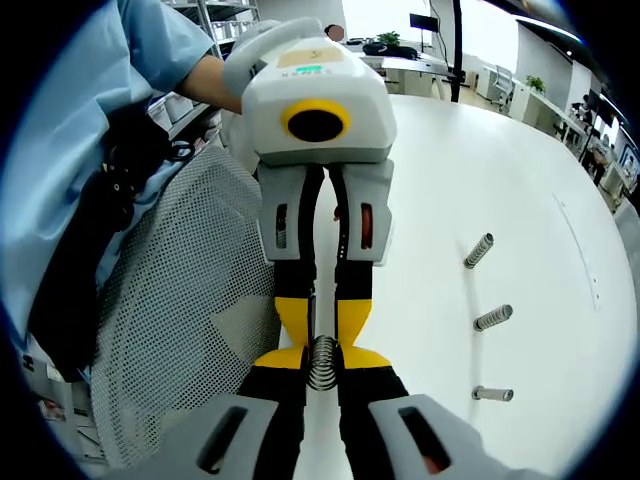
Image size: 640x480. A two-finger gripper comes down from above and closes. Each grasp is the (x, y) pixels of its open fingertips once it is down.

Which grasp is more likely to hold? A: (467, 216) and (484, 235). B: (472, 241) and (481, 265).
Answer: B

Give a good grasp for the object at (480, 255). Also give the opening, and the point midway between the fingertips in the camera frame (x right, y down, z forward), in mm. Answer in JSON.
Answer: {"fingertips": [[471, 233], [486, 274]], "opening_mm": 56, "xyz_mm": [178, 6, 195]}

